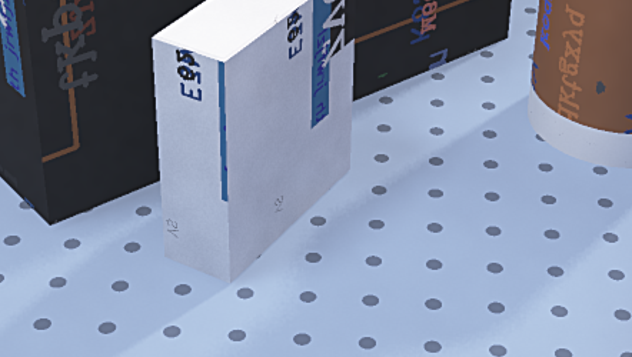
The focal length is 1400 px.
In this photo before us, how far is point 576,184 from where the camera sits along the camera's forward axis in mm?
503

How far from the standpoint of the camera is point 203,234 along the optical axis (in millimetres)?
450

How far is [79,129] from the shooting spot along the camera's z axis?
467mm

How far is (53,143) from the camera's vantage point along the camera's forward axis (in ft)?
1.518

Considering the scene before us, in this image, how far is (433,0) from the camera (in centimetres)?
54.7

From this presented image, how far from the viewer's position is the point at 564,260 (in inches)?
18.40

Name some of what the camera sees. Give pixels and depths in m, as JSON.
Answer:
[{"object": "box", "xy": [255, 107], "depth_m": 0.432}]

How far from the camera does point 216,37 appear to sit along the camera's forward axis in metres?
0.417
